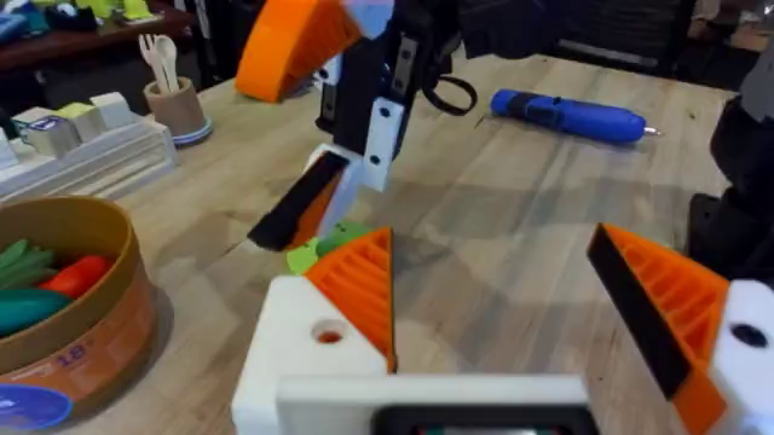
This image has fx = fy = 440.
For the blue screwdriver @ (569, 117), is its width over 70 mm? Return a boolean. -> False
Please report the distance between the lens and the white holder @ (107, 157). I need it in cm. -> Approx. 48.0 cm.
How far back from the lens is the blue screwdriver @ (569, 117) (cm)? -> Approx. 59.8 cm.
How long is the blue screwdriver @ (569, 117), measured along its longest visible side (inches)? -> Approx. 9.0 in.
